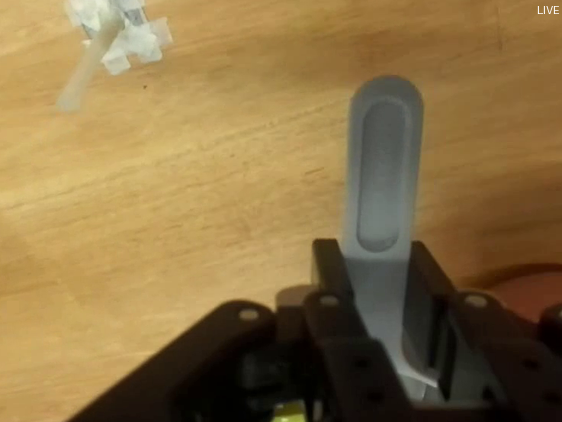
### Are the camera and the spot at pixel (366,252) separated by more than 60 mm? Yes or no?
Yes

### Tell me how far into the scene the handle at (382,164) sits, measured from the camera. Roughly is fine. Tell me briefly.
It's roughly 148 mm from the lens.

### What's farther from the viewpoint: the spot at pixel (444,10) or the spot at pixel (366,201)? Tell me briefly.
The spot at pixel (444,10) is more distant.

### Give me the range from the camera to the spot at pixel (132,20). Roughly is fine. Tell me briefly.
About 278 mm.

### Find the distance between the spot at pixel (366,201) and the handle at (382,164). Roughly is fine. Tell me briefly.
Estimated: 11 mm.

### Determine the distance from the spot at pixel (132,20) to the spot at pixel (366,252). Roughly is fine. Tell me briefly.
About 190 mm apart.

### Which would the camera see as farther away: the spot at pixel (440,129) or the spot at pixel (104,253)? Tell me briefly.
My answer is the spot at pixel (104,253).

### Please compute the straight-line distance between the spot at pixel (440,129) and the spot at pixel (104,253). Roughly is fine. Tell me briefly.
Roughly 224 mm.

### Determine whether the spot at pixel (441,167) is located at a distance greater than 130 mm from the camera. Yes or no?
Yes

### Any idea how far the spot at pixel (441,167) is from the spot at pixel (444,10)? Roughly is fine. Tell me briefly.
I get 89 mm.

